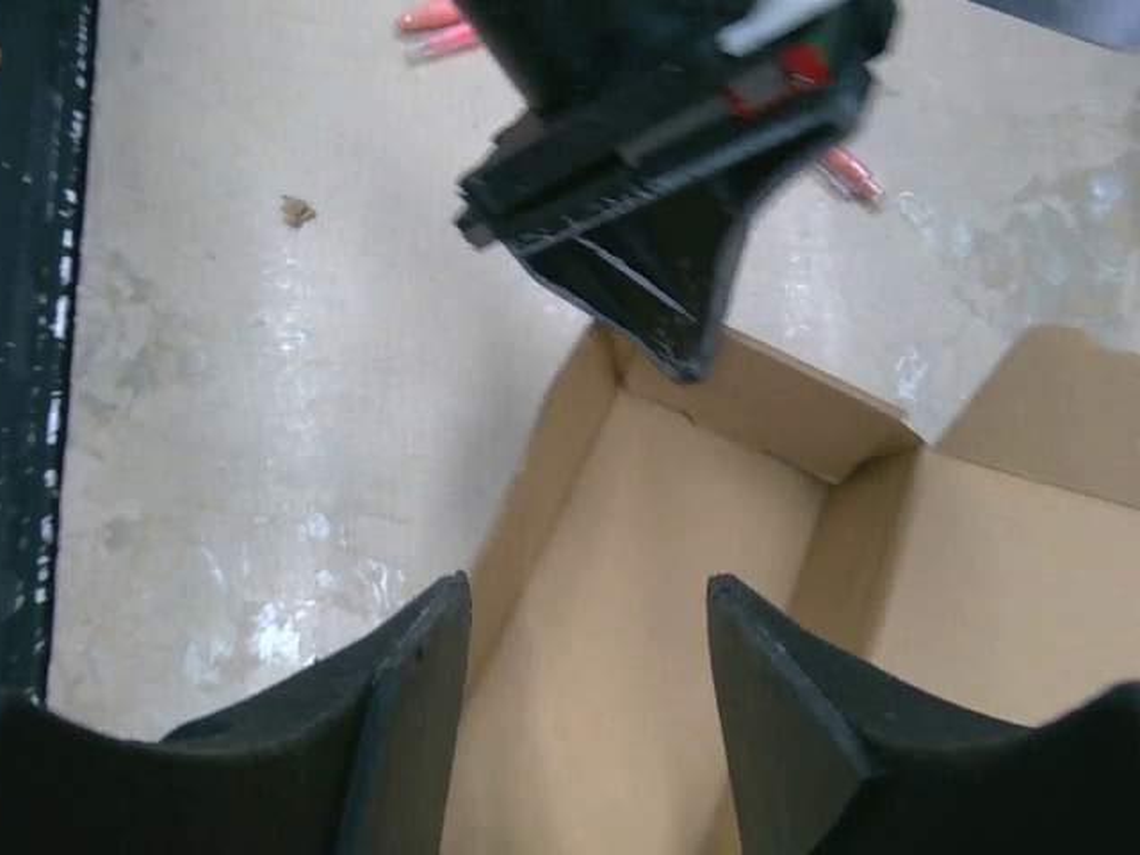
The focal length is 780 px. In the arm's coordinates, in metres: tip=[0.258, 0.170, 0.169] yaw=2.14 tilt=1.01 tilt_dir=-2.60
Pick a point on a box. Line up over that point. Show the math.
Box: at (1034, 560)
Spot straight below the gripper: (580, 582)
Error right in the picture ~ 0.135 m
Error up in the picture ~ 0.006 m
Picture right, in the arm's axes = (cos(yaw), sin(yaw)) = (cos(2.14), sin(2.14)) = (-0.539, 0.842)
Picture up, in the arm's axes = (-sin(yaw), cos(yaw)) = (-0.842, -0.539)
Move = error right * picture right + error up * picture up = 0.135 * (-0.539, 0.842) + 0.006 * (-0.842, -0.539) = (-0.078, 0.110) m
Target = tip + move = (0.258, 0.170) + (-0.078, 0.110) = (0.180, 0.280) m
Distance to move = sqrt((-0.078)**2 + 0.110**2) = 0.135 m
Lined up already (within 0.02 m)? 0.135 >= 0.02, so no
